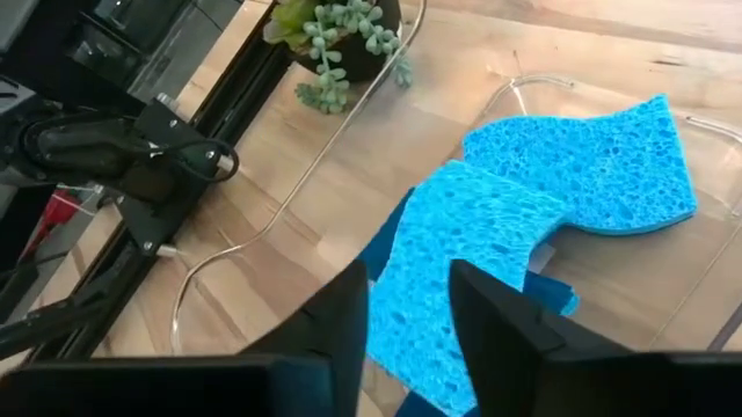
How far do I need to slide sideways to line up with the sponge located at x=604, y=161? Roughly is fine.
10 cm right
would 4 cm of forward travel leave the gripper short of the sponge located at x=604, y=161
Yes
Would the jaws have to travel up or down in the wrist-cam image to be aimed directly at the sponge located at x=604, y=161?
Up
